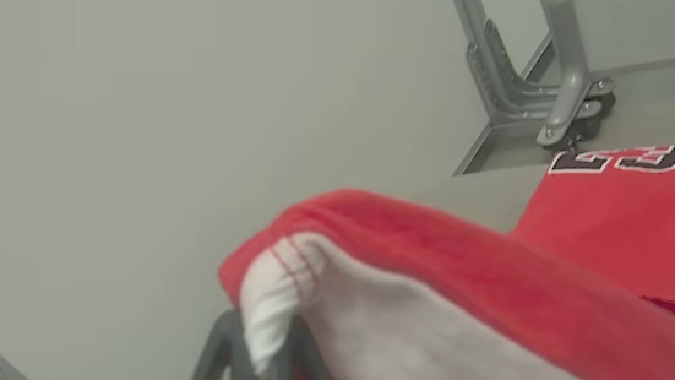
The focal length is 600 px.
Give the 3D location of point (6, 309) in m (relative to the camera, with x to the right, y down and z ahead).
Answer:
(-0.331, 0.120, 0.569)

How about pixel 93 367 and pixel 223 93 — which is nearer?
pixel 93 367

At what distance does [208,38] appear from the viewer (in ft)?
2.516

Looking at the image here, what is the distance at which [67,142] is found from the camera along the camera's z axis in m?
0.624

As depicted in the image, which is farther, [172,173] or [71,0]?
[172,173]

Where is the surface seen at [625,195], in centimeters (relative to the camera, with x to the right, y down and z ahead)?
(20.5, 0.6, 45.8)

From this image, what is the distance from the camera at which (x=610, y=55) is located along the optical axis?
1.171m

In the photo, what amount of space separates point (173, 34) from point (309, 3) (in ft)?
0.822

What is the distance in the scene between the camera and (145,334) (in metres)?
0.688

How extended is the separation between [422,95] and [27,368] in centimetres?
79.4

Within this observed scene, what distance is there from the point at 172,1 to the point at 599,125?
0.828 meters

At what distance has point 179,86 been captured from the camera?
2.398 ft

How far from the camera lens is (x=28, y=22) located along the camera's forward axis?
1.956 ft

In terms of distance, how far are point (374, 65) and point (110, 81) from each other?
479mm

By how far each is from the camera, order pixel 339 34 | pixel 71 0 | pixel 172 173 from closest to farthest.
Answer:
pixel 71 0, pixel 172 173, pixel 339 34

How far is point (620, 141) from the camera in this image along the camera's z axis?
113.2cm

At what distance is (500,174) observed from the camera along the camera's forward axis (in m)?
0.632

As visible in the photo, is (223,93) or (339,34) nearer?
(223,93)

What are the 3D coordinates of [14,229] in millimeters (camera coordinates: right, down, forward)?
(-325, 40, 578)

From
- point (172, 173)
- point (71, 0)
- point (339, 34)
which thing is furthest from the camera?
point (339, 34)

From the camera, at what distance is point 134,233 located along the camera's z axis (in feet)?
2.233

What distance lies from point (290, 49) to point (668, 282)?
0.613 meters

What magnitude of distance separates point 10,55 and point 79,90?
0.076 m
